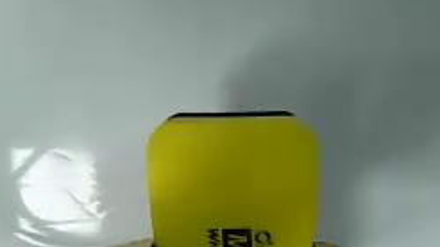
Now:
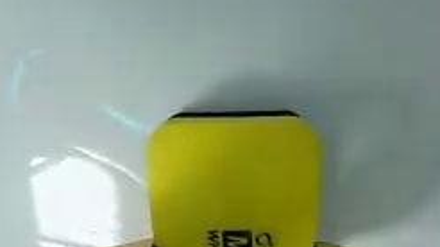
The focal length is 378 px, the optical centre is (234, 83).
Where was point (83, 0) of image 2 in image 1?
[85, 4]
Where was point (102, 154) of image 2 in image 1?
[98, 149]
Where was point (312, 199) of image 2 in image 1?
moved
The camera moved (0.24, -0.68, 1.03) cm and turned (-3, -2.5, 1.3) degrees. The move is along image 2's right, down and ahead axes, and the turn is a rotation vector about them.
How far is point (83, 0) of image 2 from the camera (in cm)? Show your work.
In image 1: (85, 4)
Lens distortion: too large to triangulate
Estimated depth ≈ 13.1 cm
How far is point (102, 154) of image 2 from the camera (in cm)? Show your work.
In image 1: (98, 149)
Lens distortion: too large to triangulate
Estimated depth ≈ 13.2 cm
